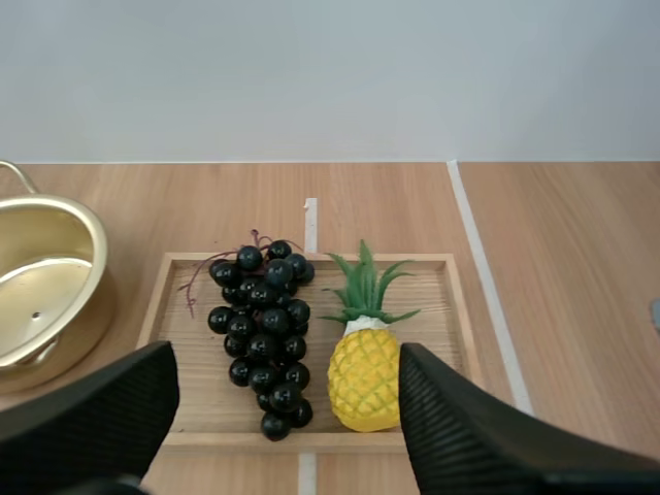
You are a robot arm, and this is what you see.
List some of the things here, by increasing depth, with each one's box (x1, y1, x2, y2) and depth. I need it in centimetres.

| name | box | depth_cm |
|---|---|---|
| yellow toy pineapple | [323, 241, 419, 432] | 25.6 |
| black grape bunch | [207, 230, 315, 441] | 28.6 |
| wooden tray | [137, 254, 483, 453] | 29.3 |
| gold metal pot | [0, 161, 116, 393] | 35.3 |

